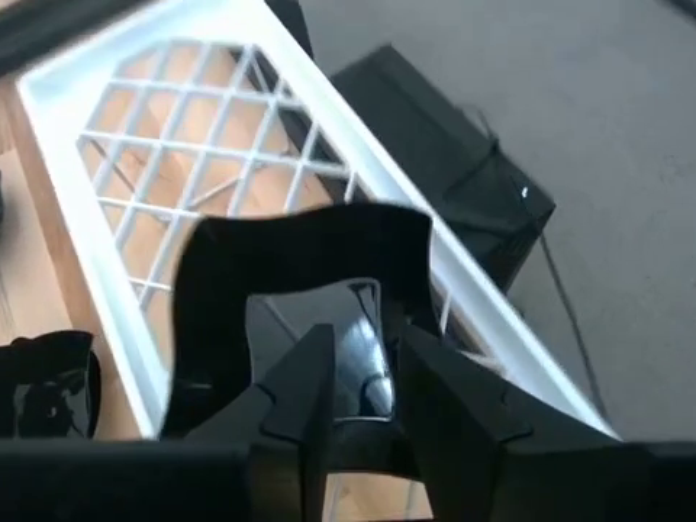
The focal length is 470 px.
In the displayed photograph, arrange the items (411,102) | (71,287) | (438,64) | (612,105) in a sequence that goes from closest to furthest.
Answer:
(71,287) → (411,102) → (612,105) → (438,64)

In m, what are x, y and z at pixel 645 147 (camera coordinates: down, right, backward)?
(-0.311, 0.811, -1.327)

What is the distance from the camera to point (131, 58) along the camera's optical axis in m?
0.255

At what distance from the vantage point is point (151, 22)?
25.8 cm

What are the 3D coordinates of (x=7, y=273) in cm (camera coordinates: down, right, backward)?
(1.0, -28.9, -38.2)

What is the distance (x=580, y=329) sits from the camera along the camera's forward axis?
1152mm

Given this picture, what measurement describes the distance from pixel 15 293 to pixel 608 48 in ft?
5.500

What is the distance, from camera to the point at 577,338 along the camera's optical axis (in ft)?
3.751

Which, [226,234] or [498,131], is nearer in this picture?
[226,234]

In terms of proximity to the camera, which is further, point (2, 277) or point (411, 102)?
point (411, 102)

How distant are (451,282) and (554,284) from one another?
1.127 m

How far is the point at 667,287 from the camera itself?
116.9 centimetres

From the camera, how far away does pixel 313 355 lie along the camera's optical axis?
0.087 meters

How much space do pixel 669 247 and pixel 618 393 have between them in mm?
401

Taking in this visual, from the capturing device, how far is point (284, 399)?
0.069m

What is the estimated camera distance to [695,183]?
127.0 centimetres

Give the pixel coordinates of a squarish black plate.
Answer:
(293, 290)

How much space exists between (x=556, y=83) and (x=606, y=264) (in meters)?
0.590
